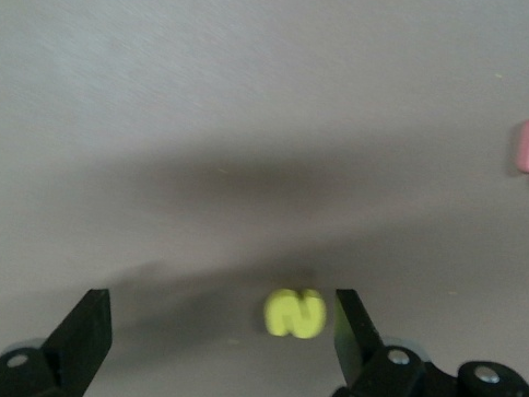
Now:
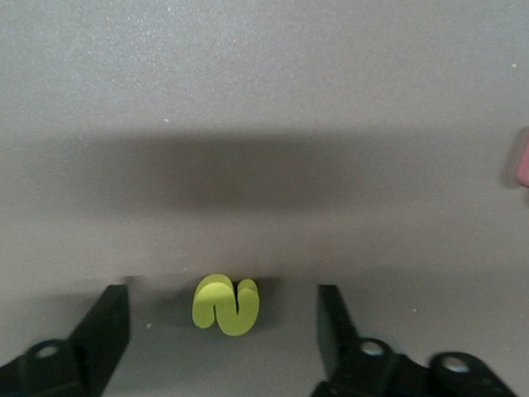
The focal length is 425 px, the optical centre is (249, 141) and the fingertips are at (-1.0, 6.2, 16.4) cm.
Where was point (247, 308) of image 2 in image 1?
[313, 315]
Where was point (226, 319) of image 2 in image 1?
[296, 325]
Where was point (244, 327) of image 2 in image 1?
[312, 330]
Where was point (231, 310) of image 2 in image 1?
[299, 317]
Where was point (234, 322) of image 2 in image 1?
[303, 326]
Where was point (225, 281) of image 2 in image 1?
[292, 294]
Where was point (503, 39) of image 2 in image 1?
[482, 49]
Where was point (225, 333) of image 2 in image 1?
[296, 336]
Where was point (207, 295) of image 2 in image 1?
[275, 305]
